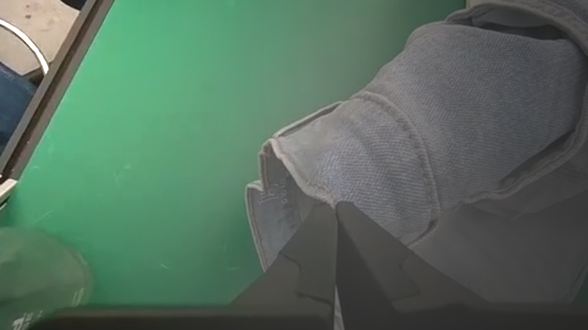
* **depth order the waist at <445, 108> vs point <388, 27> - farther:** Point <388, 27>.
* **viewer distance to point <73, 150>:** 306mm.
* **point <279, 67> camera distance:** 349mm.
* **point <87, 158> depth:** 307mm.
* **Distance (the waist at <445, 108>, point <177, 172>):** 213mm.
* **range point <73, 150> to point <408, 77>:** 255mm.
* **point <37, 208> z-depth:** 293mm.
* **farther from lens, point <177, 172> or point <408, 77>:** Point <177, 172>.
